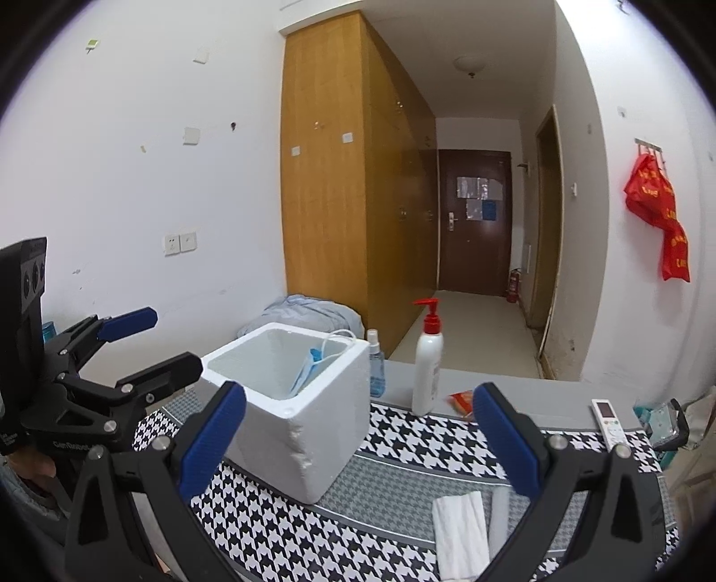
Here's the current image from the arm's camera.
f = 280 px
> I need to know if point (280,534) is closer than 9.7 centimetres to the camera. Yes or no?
no
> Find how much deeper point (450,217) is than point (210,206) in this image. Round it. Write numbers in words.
two hundred thirty-nine centimetres
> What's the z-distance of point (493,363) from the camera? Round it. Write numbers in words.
one hundred ninety-three centimetres
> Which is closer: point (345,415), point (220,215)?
point (345,415)
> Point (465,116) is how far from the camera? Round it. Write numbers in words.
two hundred ninety-eight centimetres
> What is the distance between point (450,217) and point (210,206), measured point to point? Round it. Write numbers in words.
three hundred twenty-two centimetres
